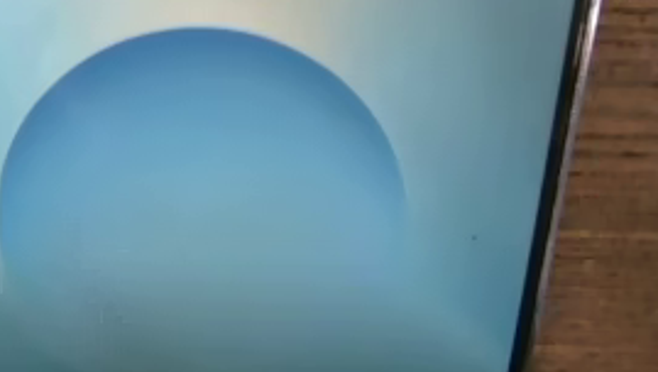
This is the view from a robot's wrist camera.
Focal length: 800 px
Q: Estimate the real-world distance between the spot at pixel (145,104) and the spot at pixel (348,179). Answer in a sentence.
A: The distance separating the spot at pixel (145,104) and the spot at pixel (348,179) is roughly 22 millimeters.
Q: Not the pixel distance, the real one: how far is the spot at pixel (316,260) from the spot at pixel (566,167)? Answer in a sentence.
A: The 3D distance between the spot at pixel (316,260) and the spot at pixel (566,167) comes to 28 millimeters.
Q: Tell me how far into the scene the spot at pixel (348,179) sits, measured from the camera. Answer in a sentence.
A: From the lens, the spot at pixel (348,179) is about 81 millimeters away.
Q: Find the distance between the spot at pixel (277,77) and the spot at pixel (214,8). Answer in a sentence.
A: Measured point to point, the spot at pixel (277,77) and the spot at pixel (214,8) are 9 millimeters apart.
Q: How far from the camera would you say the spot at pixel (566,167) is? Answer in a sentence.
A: The depth of the spot at pixel (566,167) is 89 millimeters.
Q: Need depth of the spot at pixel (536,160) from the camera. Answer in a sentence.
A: The spot at pixel (536,160) is at a depth of 85 millimeters.
